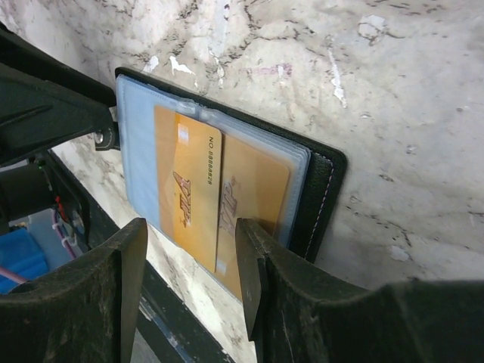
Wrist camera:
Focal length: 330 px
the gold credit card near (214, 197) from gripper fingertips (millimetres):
23
